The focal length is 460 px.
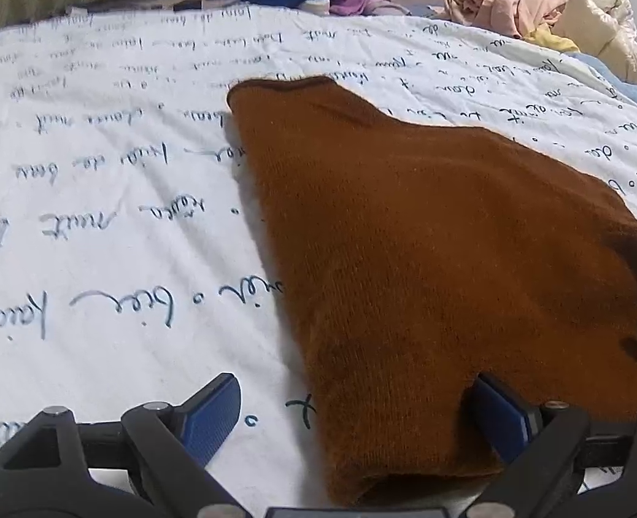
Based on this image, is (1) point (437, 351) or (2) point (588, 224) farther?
(2) point (588, 224)

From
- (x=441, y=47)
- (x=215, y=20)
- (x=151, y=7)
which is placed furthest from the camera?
(x=151, y=7)

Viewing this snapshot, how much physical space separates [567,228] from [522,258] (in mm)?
40

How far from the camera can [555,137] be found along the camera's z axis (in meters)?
0.386

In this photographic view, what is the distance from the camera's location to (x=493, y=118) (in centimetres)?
39.9

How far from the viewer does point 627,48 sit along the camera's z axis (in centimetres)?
66.2

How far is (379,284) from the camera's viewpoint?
16.3cm

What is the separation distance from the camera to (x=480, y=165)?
256 millimetres

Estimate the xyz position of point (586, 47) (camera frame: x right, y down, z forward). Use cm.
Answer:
(51.7, -42.2, 72.0)

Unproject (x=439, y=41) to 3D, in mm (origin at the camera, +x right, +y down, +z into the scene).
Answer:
(167, -313, 589)

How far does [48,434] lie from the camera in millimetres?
79

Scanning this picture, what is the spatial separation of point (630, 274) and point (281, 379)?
16.9 cm

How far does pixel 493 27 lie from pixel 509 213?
2.593ft

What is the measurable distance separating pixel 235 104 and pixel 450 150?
15.4cm

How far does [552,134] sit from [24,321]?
441 millimetres

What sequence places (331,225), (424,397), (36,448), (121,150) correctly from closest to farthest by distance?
(36,448), (424,397), (331,225), (121,150)

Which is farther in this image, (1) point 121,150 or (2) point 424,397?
(1) point 121,150

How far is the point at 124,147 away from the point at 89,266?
0.118 meters

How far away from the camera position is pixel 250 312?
19.5cm

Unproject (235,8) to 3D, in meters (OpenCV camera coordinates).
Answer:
(-0.112, -0.320, 0.520)

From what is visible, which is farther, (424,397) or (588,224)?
(588,224)

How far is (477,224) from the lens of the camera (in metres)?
0.208

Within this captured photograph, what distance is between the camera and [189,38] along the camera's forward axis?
0.474 meters
